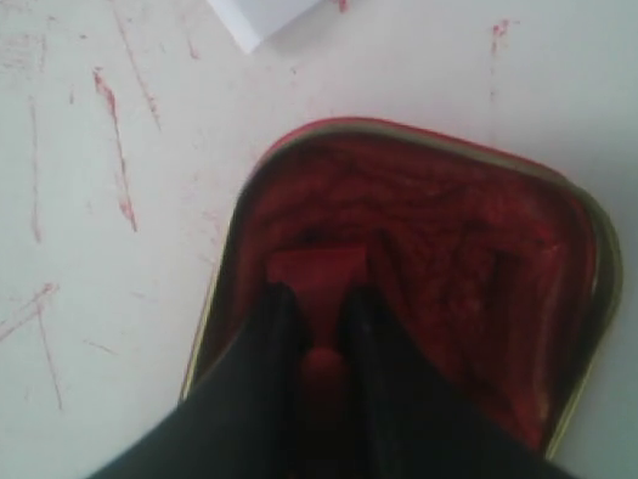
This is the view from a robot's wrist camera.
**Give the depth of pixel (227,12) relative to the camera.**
156 mm

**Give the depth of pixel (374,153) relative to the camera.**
141 mm

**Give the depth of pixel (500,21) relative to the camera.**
147 mm

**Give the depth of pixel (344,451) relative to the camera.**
107 mm

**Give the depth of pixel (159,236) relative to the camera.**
174 mm

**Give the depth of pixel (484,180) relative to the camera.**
140 mm

